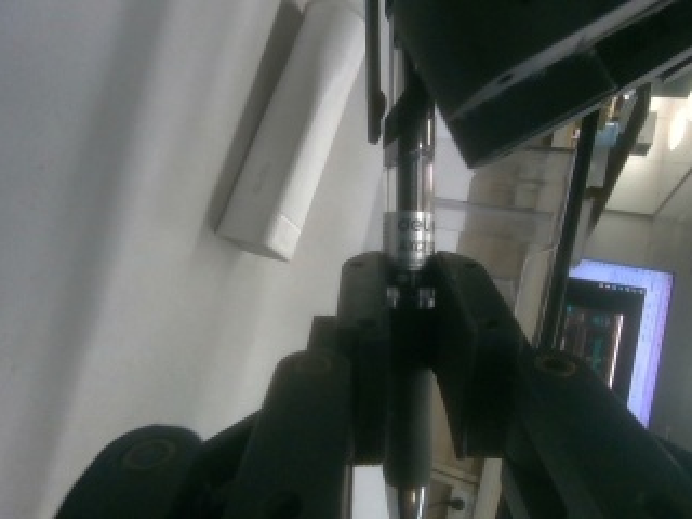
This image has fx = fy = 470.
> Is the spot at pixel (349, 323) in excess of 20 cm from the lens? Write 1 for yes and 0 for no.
0
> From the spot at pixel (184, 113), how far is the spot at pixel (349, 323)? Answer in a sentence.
As the crow flies, the spot at pixel (184, 113) to the spot at pixel (349, 323) is 8.6 cm.
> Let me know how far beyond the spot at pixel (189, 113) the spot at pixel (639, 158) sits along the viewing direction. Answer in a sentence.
The range offset of the spot at pixel (639, 158) beyond the spot at pixel (189, 113) is 291.3 cm.
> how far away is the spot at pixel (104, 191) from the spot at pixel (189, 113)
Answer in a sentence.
A straight line from the spot at pixel (189, 113) to the spot at pixel (104, 191) would be 3.4 cm long.
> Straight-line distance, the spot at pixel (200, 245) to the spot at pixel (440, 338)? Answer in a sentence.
A string stretched from the spot at pixel (200, 245) to the spot at pixel (440, 338) would measure 8.8 cm.
